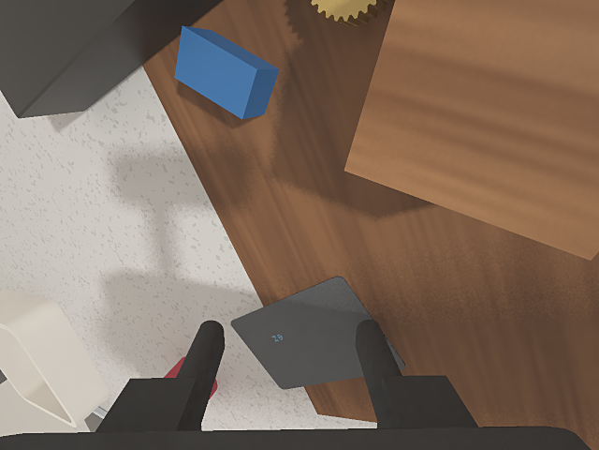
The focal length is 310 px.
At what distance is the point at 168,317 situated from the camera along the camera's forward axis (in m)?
0.213

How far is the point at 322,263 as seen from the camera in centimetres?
13.7

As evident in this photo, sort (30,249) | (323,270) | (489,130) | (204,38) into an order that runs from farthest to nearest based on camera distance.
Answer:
(30,249), (323,270), (204,38), (489,130)

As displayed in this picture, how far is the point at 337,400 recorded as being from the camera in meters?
0.172

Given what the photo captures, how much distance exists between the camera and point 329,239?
13.0cm

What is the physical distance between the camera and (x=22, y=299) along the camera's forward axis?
303mm

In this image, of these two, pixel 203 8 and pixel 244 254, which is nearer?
pixel 203 8

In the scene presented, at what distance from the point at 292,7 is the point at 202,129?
0.198ft

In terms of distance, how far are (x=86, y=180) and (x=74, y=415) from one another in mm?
257

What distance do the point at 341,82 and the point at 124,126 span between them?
0.374 ft

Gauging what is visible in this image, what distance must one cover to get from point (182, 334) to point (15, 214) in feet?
0.570

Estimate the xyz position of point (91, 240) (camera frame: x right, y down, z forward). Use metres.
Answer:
(-0.145, 0.011, 0.215)

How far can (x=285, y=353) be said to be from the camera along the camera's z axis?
0.173m

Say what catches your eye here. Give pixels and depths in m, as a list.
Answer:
- card [308, 335]: 0.158 m
- block [225, 72]: 0.102 m

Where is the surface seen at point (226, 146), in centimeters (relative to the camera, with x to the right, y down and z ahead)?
(-3.1, -3.4, 13.2)

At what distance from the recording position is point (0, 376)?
2.971 ft

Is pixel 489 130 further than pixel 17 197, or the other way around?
pixel 17 197

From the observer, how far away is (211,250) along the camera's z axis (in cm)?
16.6
